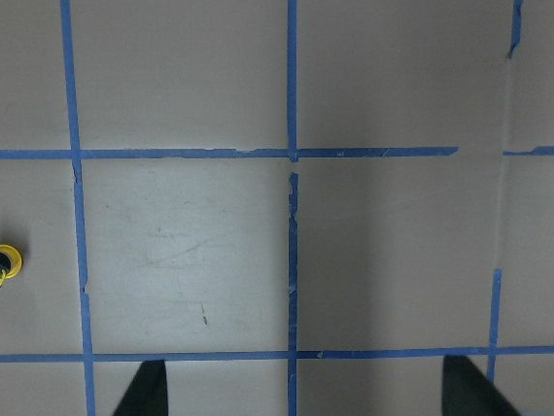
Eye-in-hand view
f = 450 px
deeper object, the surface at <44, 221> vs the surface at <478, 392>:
The surface at <44, 221>.
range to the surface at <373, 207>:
20.4in.
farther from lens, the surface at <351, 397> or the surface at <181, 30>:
The surface at <351, 397>.
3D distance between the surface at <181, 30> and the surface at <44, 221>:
10.3in.
